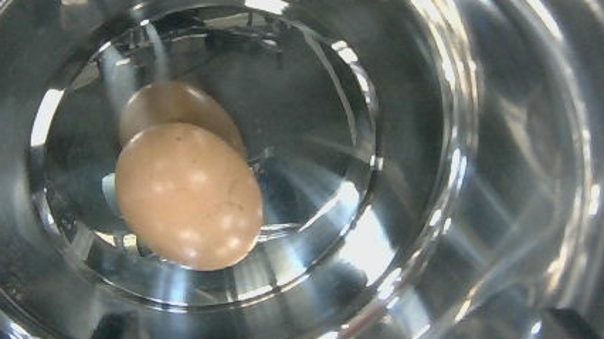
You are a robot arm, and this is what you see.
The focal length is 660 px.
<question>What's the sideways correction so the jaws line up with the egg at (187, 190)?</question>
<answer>left: 0.045 meters</answer>
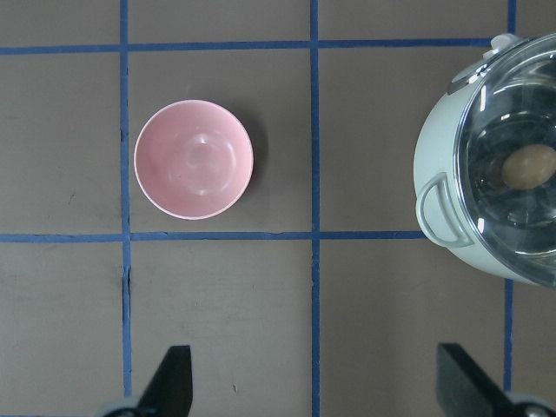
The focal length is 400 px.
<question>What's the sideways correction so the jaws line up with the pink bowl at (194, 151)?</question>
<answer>left: 0.120 meters</answer>
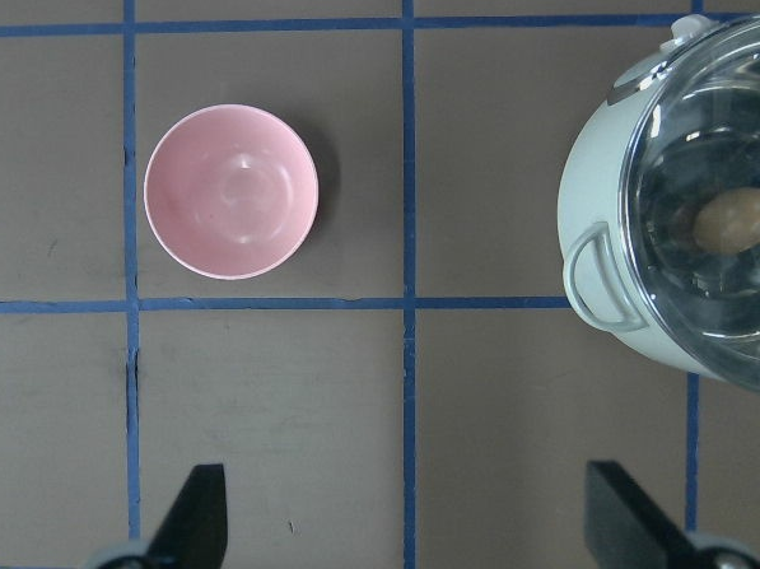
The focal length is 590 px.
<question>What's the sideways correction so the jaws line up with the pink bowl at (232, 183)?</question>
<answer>left: 0.118 meters</answer>
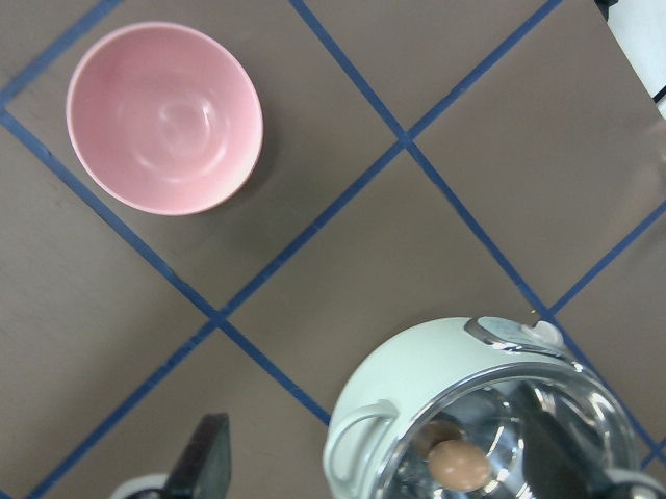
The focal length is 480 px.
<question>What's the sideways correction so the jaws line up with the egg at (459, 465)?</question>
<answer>right: 0.095 meters</answer>
